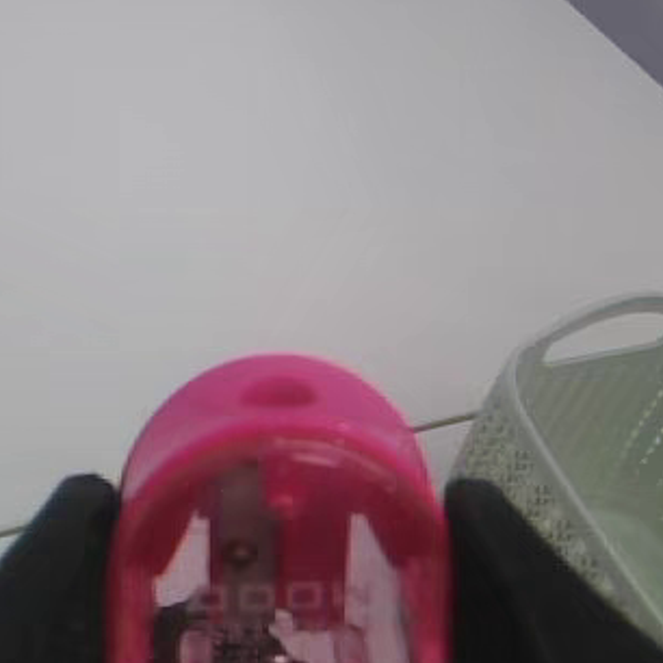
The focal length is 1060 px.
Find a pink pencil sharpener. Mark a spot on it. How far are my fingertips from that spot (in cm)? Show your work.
Where the fingertips would meet: pixel (279, 556), depth: about 12.0 cm
Pink pencil sharpener: pixel (280, 566), depth: about 10.6 cm
Ahead = object depth - fingertip depth = 10.6 - 12.0 = -1.4 cm
Right of the fingertips: about 0.0 cm
Down from the fingertips: about -0.3 cm
Total distance = sqrt(ahead^2 + right^2 + down^2) = sqrt((-1.4)^2 + 0.0^2 + (-0.3)^2) = 1.4 cm
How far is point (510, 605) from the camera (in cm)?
8.9
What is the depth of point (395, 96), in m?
0.607
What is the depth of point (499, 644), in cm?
9.1
